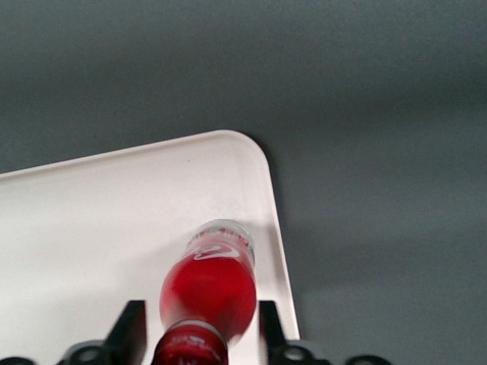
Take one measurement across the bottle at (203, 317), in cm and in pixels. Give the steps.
Actual size ≈ 4.2 cm
Opposite edges: (160, 301), (242, 333)
Size in the image = √((242 - 160)² + (333 - 301)²) = 88 px
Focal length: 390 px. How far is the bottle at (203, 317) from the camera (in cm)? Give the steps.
Depth = focal length × actual size / size in the image = 390 × 4.2 / 88 = 18.6 cm
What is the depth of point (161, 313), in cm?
18.8
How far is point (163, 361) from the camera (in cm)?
13.5
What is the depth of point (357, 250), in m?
0.31
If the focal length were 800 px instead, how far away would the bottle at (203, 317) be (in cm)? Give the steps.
Depth = focal length × actual size / size in the image = 800 × 4.2 / 88 = 38.2 cm
